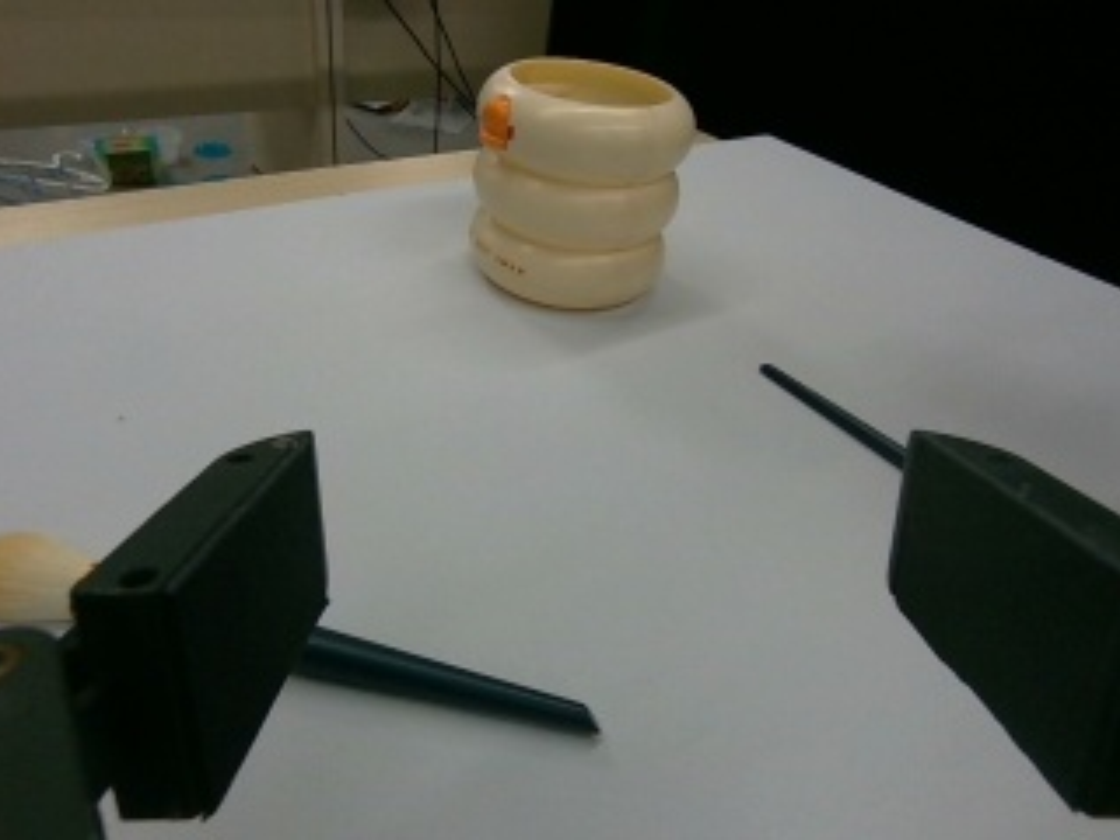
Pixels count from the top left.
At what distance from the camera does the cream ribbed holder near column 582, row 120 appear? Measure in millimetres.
around 319 millimetres

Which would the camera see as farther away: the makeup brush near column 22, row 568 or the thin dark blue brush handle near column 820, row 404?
the thin dark blue brush handle

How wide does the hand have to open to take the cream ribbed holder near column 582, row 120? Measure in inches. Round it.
around 4 inches

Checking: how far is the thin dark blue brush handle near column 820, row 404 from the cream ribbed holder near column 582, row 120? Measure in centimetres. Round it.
around 16 centimetres

